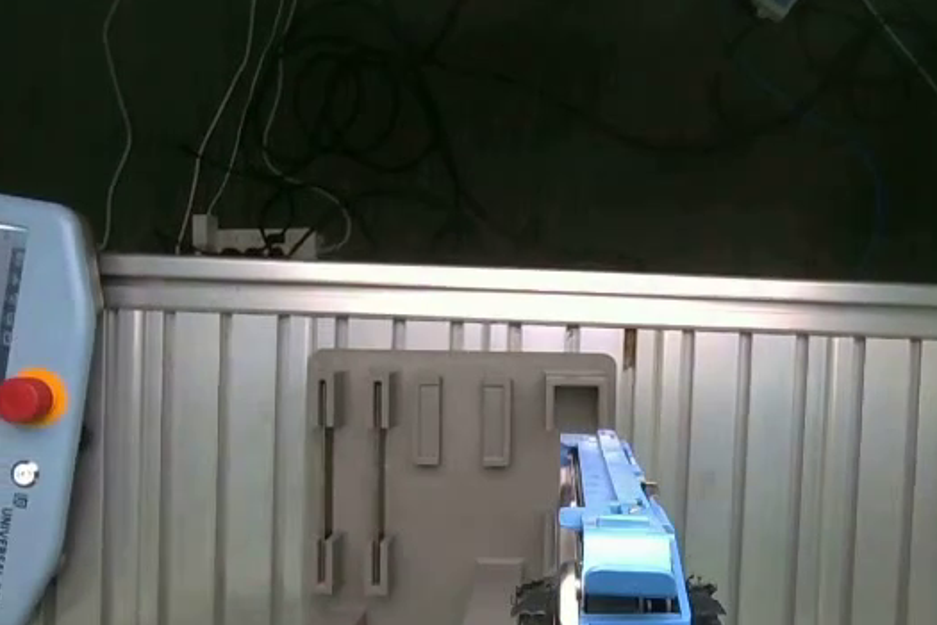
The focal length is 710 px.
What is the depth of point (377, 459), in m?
0.471
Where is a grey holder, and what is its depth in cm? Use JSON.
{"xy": [457, 491], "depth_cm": 47.9}
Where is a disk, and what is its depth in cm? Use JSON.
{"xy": [568, 606], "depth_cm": 13.6}
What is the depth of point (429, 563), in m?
0.482
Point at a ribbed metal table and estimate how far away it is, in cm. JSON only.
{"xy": [882, 491], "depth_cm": 49.1}
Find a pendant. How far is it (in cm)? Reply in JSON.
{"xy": [25, 438], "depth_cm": 44.8}
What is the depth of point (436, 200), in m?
1.327
